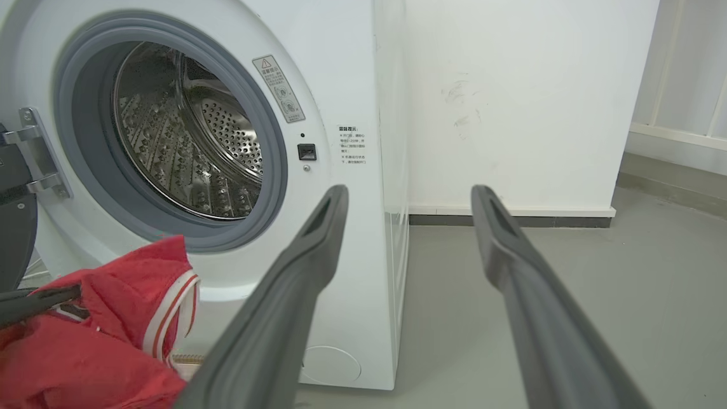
Which edge of the photo, right or left, is the grey-rimmed porthole nearer to?
left
In a per-half count of items, which half's total, left or right, does the grey-rimmed porthole not add to?
right
